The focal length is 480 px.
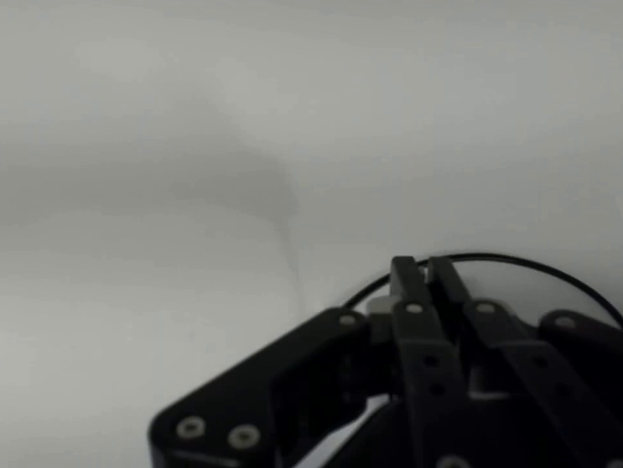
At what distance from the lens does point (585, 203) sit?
0.848ft

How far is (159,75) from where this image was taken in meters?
0.229

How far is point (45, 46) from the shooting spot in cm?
22.3

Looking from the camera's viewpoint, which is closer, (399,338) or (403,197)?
(399,338)

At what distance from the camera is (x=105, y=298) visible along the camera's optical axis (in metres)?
0.206

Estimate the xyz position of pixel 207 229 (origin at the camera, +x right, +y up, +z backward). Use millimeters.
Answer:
(-47, 2, -219)

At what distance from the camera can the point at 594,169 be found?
0.264 meters

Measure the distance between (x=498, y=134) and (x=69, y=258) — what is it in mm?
220

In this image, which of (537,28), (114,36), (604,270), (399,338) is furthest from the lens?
(537,28)

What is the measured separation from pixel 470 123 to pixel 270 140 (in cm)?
10.9

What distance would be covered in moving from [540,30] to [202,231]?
0.229 m

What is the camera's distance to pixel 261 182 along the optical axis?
22.8 centimetres

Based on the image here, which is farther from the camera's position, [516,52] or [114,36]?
[516,52]

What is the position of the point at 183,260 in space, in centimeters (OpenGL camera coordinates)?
(-5.6, -1.2, -21.4)

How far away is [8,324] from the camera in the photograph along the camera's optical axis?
198 mm

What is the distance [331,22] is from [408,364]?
20.9 cm

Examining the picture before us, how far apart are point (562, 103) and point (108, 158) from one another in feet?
0.803

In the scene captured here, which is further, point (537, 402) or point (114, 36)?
point (114, 36)

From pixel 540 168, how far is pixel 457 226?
63mm

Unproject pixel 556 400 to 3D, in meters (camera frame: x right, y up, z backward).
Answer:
(0.044, -0.030, -0.083)

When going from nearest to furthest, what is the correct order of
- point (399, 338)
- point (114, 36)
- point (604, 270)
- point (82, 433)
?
point (399, 338) → point (82, 433) → point (114, 36) → point (604, 270)

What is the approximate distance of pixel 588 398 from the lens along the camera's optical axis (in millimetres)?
83

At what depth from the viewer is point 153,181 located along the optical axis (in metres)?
0.219
